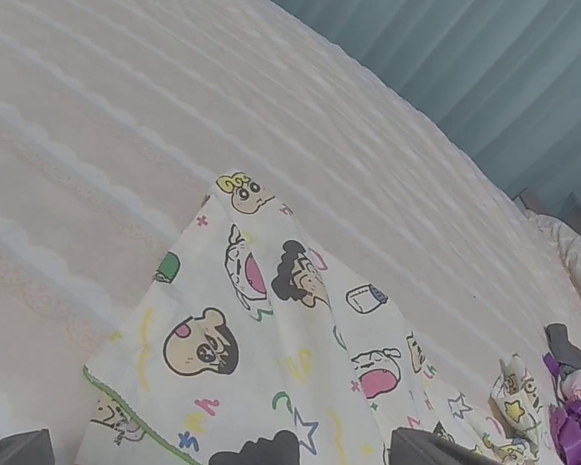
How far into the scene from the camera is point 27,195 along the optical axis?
189 mm

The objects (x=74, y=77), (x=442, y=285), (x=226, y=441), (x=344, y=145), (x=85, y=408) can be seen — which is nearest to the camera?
(x=85, y=408)

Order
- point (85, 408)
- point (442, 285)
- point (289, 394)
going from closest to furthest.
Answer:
point (85, 408) < point (289, 394) < point (442, 285)

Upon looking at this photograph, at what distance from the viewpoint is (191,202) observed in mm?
272

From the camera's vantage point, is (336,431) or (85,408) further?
(336,431)

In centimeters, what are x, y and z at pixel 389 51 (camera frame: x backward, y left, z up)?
(-128.5, -37.2, 64.7)

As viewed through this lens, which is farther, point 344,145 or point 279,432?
point 344,145

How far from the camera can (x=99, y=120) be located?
0.268m

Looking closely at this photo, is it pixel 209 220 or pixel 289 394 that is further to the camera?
pixel 209 220

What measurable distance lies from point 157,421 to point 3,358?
3.11 inches

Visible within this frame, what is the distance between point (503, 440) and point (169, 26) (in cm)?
63.0

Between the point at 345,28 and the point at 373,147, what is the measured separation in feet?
2.896

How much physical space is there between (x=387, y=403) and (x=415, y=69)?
52.21 inches

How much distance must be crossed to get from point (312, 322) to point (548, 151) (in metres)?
1.672

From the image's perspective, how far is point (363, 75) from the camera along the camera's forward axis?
0.980m

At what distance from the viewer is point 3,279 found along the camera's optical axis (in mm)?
152

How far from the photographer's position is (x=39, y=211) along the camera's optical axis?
0.615 ft

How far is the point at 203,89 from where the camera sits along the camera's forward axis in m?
0.397

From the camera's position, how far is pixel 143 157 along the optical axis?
0.888 feet

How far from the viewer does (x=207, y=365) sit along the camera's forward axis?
0.628 feet

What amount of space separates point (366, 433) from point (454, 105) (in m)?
1.399

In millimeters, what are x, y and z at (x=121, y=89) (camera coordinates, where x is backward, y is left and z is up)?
(-311, 153, 136)

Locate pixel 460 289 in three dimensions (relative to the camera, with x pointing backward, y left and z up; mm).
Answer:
(-473, -223, -71)
